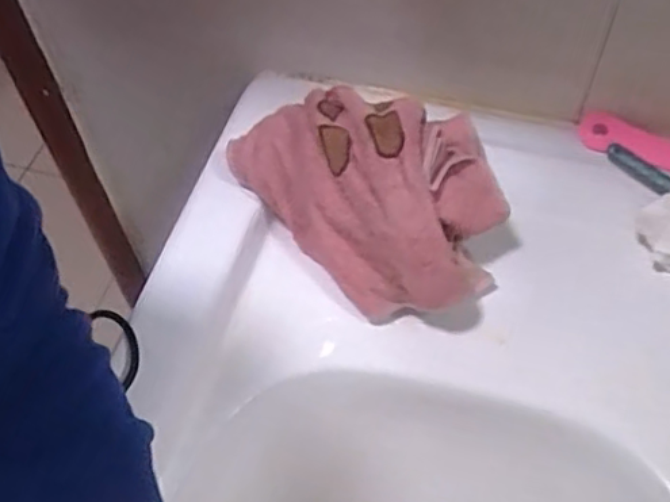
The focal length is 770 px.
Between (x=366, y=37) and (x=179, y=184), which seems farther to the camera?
(x=179, y=184)

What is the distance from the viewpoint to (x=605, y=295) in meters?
0.532

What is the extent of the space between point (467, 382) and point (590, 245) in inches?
5.52

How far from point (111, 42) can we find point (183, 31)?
0.072 m

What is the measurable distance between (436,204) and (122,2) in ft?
1.113

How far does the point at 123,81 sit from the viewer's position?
0.704 meters

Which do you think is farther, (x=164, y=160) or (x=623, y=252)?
(x=164, y=160)

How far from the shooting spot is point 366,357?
20.14 inches

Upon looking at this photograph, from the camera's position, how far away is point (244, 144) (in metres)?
0.557

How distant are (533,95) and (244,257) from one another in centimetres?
24.4

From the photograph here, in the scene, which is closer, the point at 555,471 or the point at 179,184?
the point at 555,471

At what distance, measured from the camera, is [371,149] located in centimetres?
49.1

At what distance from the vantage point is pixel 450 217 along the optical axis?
489 mm

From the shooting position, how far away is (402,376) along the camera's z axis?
503 millimetres

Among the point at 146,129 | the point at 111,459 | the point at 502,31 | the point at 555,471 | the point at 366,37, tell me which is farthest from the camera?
the point at 146,129

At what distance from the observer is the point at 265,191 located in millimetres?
552

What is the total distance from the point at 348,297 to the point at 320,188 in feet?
0.252

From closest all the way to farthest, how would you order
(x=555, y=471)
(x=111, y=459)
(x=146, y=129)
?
(x=111, y=459)
(x=555, y=471)
(x=146, y=129)

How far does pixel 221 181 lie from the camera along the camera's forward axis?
1.846 ft

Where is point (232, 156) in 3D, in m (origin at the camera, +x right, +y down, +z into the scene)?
(-0.074, -0.068, 0.562)

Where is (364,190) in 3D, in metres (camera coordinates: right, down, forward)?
(0.019, -0.038, 0.487)

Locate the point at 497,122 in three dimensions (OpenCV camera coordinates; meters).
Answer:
(0.124, -0.097, 0.584)

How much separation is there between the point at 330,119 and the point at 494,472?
0.259 metres
